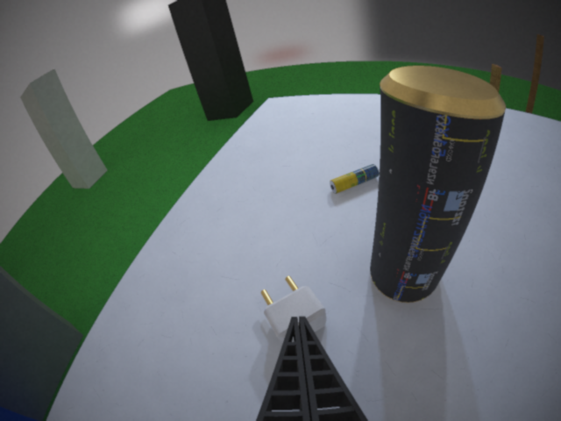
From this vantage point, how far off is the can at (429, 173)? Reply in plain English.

Seen from the camera, the can at (429, 173) lies at a depth of 8.0 centimeters.

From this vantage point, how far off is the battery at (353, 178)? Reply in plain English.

Seen from the camera, the battery at (353, 178) lies at a depth of 23.2 centimeters.

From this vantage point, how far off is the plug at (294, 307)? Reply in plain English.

Seen from the camera, the plug at (294, 307) lies at a depth of 14.0 centimeters.

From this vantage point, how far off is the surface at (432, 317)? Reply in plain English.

Seen from the camera, the surface at (432, 317) lies at a depth of 13.5 centimeters.

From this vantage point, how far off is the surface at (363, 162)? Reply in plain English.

Seen from the camera, the surface at (363, 162) lies at a depth of 26.8 centimeters.

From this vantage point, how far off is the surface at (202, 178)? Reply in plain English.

Seen from the camera, the surface at (202, 178) lies at a depth of 31.1 centimeters.

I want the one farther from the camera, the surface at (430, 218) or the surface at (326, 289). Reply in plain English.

Between the surface at (430, 218) and the surface at (326, 289), the greater distance from the camera belongs to the surface at (326, 289).

